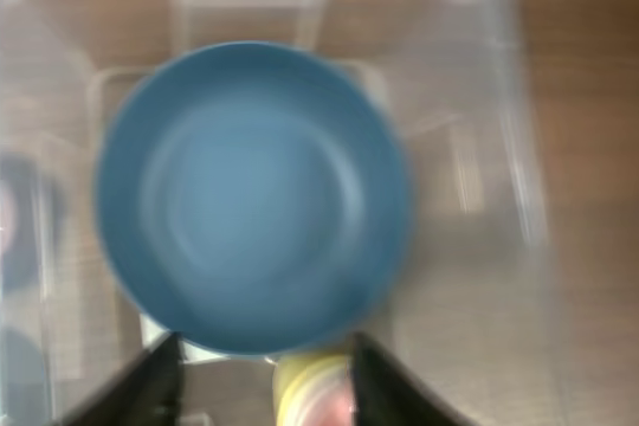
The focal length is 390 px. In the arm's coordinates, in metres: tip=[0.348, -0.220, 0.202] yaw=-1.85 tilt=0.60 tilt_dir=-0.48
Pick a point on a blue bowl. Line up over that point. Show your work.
Blue bowl: pixel (253, 188)
Spot straight below the gripper: (233, 293)
Error right in the picture ~ 0.014 m
Error up in the picture ~ 0.078 m
Picture right, in the arm's axes = (cos(yaw), sin(yaw)) = (cos(-1.85), sin(-1.85)) = (-0.276, -0.961)
Picture up, in the arm's axes = (-sin(yaw), cos(yaw)) = (0.961, -0.276)
Move = error right * picture right + error up * picture up = 0.014 * (-0.276, -0.961) + 0.078 * (0.961, -0.276) = (0.071, -0.035) m
New position = tip + move = (0.348, -0.220) + (0.071, -0.035) = (0.419, -0.255) m
Distance to move = sqrt(0.071**2 + (-0.035)**2) = 0.079 m
Lined up to begin with (within 0.02 m)? 0.079 >= 0.02, so no
